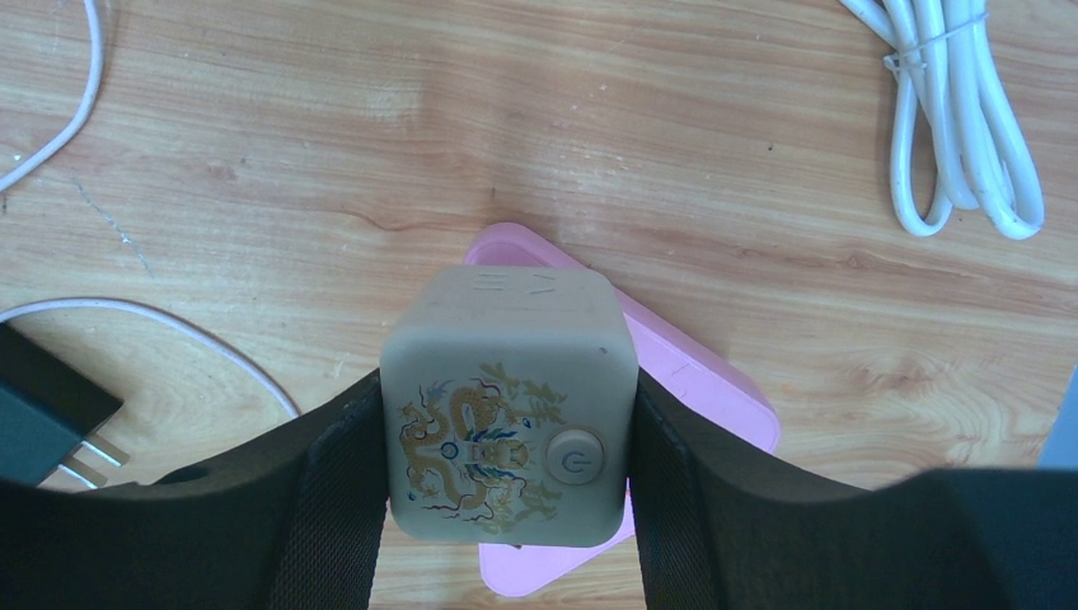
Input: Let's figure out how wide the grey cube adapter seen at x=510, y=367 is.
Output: 2.0 inches
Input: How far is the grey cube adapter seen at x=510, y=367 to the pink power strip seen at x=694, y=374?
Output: 4.3 inches
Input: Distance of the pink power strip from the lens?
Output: 7.7 inches
